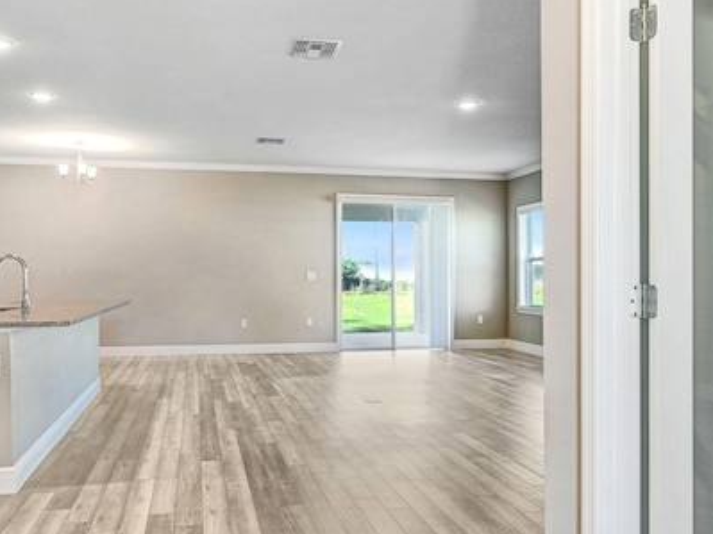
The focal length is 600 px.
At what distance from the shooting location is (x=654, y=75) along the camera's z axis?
1.65 meters

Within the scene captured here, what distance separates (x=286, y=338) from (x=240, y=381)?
92.2 inches

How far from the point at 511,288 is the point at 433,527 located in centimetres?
707

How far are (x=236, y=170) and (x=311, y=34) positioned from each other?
487 cm

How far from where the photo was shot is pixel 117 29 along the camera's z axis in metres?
3.66

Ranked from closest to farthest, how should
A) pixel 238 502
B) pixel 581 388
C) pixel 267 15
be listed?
pixel 581 388 < pixel 238 502 < pixel 267 15

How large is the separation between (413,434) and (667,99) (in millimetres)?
3148

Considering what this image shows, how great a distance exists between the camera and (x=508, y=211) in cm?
949

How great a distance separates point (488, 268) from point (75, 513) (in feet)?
24.8

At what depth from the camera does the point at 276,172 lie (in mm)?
8614

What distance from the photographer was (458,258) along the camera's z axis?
932 centimetres

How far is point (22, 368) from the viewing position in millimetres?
3307

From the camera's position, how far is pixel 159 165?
8.20 meters

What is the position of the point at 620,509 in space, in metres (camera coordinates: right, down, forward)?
(0.69, 0.64, 1.63)

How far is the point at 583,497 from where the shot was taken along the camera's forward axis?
1661 mm

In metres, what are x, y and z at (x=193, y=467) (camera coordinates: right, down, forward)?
(-0.95, 1.17, 3.51)

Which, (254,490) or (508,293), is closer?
(254,490)

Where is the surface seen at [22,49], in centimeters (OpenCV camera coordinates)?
(-226, -147, 395)

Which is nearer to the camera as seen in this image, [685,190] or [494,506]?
[685,190]

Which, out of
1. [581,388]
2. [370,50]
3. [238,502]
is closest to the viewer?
[581,388]

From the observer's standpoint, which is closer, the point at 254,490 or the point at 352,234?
the point at 254,490

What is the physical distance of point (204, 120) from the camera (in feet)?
19.5

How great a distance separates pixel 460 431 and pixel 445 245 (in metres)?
5.13
